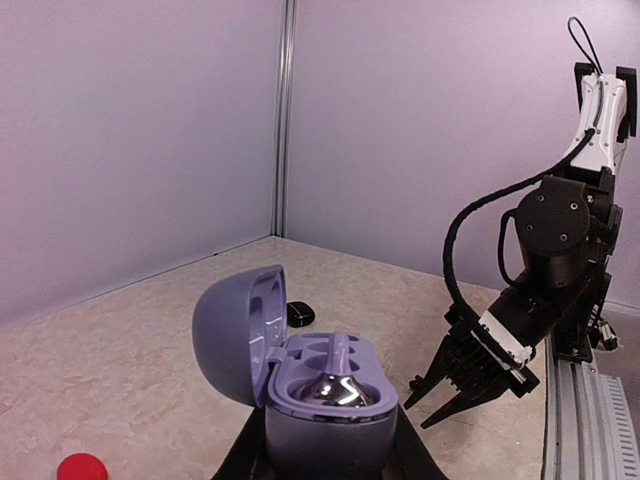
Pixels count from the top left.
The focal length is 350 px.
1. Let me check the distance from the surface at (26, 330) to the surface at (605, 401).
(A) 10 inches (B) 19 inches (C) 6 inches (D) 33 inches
(D)
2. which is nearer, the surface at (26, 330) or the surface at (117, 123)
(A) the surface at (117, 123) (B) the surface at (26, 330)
(B)
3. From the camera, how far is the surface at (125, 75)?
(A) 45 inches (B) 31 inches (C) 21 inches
(C)
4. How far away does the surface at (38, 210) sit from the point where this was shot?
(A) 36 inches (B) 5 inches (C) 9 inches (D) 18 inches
(D)
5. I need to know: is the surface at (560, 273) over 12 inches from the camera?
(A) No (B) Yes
(A)
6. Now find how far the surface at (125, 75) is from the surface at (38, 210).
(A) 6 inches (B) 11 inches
(B)
